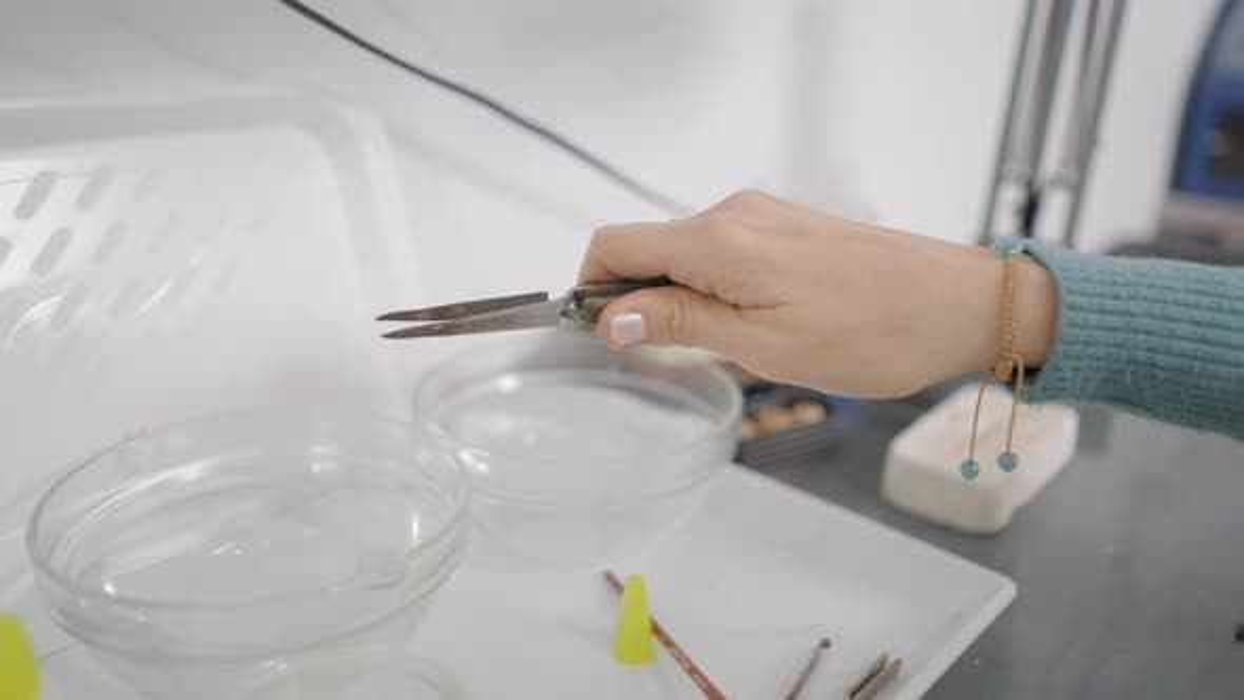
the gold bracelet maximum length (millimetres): 79
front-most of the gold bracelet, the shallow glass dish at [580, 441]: gold bracelet
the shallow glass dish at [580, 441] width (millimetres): 123
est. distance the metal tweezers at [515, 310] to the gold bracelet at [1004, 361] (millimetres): 164
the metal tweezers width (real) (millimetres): 11
